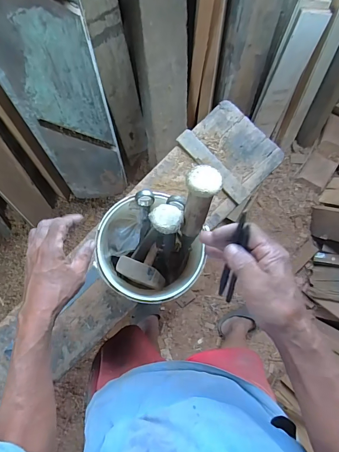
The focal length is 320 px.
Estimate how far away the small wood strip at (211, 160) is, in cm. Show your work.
Edges: (181, 133), (245, 199)
True span ≈ 20.0 cm
Span in pixels = √((245 - 181)² + (199 - 133)²) = 92 px
Distance from the camera = focal length · true span / span in pixels = 320 · 20.0 / 92 = 69.6 cm
